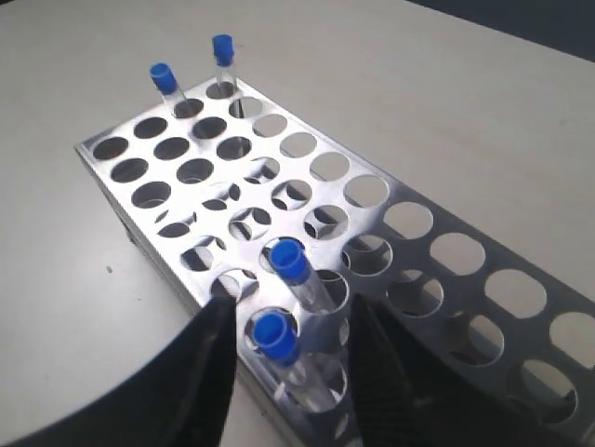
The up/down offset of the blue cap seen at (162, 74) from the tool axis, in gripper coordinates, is 5.0 centimetres up.
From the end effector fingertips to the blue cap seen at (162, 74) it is 18.4 centimetres.
